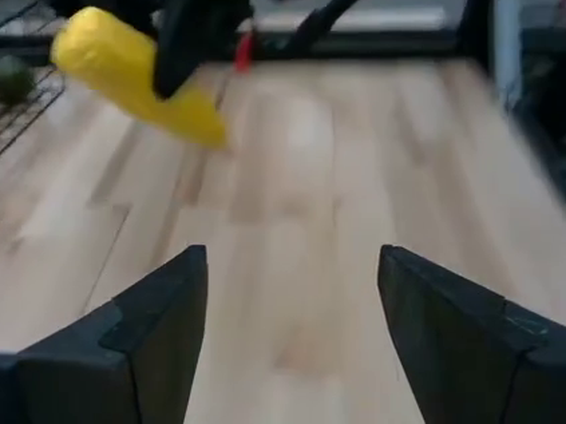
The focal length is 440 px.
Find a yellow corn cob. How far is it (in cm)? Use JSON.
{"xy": [105, 54], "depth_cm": 21.2}
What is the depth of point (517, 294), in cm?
29.2
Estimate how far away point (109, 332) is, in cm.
6.3
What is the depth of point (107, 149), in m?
0.452
